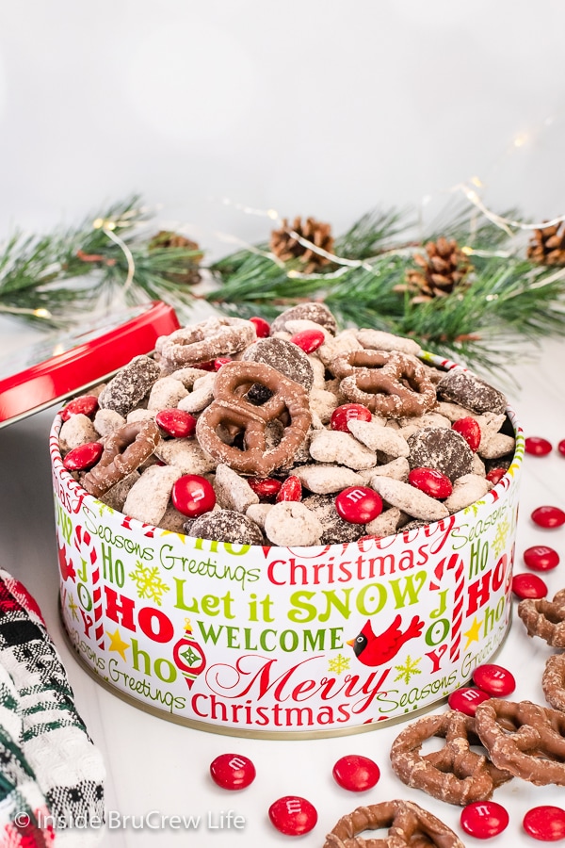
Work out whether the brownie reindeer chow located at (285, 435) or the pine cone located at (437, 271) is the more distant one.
pine cone
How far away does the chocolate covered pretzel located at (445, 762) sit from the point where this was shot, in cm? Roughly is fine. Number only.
48
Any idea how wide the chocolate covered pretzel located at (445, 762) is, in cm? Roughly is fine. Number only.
3
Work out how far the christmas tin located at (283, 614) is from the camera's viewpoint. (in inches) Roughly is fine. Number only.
19
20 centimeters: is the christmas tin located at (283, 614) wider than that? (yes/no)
no
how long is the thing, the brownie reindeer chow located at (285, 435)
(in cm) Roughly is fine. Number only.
15
